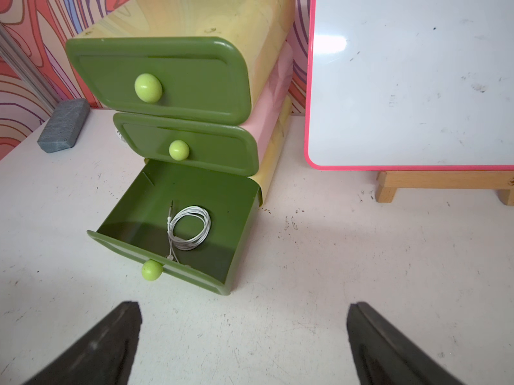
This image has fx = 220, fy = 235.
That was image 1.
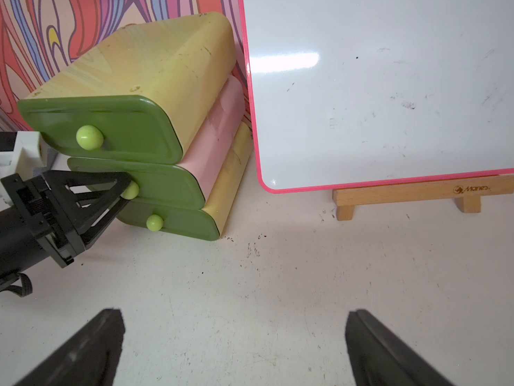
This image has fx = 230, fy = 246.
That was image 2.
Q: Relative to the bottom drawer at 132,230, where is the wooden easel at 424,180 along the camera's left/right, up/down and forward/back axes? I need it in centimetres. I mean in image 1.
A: 40.3 right, then 6.9 up, then 6.8 back
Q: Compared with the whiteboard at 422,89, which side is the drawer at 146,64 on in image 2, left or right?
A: left
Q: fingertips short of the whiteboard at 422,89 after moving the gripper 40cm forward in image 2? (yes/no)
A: no
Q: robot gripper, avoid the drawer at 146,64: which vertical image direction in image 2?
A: down
